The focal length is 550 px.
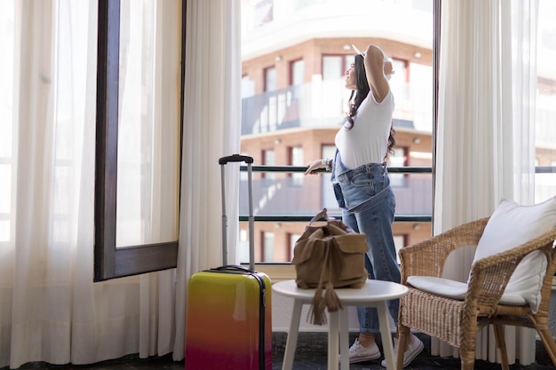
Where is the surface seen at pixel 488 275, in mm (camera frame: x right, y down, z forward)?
(826, 356, 2180)

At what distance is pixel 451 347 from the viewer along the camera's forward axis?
9.46ft

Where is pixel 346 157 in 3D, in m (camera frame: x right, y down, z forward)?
(0.34, -0.14, 2.77)

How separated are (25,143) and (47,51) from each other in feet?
1.55

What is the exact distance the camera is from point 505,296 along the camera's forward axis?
88.5 inches

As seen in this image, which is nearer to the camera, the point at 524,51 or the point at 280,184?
the point at 524,51

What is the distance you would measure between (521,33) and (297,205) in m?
9.30

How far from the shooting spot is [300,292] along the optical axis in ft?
5.50

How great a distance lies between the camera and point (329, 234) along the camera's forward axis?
184 centimetres

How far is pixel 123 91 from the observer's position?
2746 millimetres

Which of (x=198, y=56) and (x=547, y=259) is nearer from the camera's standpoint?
(x=547, y=259)

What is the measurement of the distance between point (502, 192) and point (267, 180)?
8.13 meters

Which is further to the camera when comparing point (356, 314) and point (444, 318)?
point (356, 314)

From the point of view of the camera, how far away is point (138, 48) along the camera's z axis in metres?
2.84

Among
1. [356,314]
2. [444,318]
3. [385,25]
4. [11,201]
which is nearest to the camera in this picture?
[444,318]

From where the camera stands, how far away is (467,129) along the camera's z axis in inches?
115

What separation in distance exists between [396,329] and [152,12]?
2.11 metres

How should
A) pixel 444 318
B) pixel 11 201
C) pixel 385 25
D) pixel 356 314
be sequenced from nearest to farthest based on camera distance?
1. pixel 444 318
2. pixel 11 201
3. pixel 356 314
4. pixel 385 25

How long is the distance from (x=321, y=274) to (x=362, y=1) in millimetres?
7945

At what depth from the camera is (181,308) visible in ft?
9.62

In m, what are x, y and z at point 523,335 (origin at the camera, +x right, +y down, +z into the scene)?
(1.23, 0.76, 2.77)

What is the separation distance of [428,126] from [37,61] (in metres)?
9.96

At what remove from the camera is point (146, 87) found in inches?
114
